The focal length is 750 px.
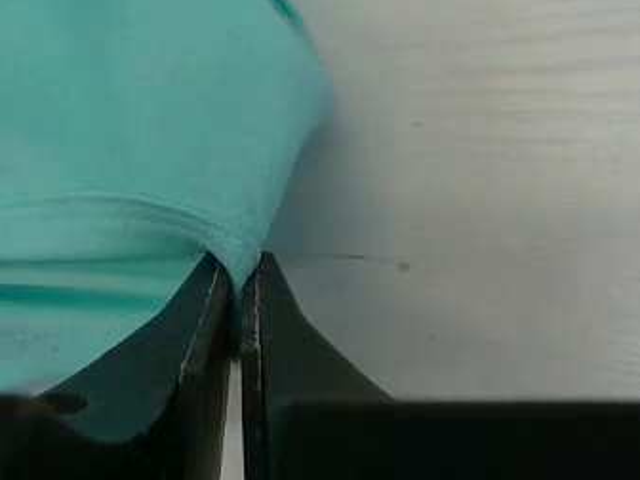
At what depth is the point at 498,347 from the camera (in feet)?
0.591

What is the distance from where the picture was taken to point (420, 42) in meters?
0.181

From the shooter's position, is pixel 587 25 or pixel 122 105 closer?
pixel 587 25

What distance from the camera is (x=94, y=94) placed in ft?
0.632

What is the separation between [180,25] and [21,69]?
1.93 inches

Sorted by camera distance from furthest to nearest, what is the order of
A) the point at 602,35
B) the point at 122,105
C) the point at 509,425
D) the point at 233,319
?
the point at 122,105 → the point at 602,35 → the point at 233,319 → the point at 509,425

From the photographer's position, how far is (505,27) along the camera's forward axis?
0.175 metres

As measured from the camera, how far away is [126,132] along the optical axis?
0.187 m

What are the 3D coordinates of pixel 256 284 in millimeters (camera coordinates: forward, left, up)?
(128, 11, -8)

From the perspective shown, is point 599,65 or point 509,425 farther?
point 599,65

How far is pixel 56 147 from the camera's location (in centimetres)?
19.1

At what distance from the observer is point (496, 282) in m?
0.179

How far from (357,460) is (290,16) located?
0.171 metres

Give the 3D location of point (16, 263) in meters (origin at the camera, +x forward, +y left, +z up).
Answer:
(0.195, 0.081, -0.006)

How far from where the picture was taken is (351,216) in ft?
0.623

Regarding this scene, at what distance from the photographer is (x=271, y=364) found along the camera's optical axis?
0.304 ft

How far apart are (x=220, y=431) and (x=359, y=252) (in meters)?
0.074

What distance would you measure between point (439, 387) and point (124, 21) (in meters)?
0.124

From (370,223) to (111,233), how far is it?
0.064 metres

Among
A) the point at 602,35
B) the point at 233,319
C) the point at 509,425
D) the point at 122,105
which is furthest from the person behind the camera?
the point at 122,105

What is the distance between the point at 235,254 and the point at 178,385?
6.5 cm

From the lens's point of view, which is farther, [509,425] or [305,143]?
[305,143]

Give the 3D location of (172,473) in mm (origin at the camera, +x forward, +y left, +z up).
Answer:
(69, 14, -21)
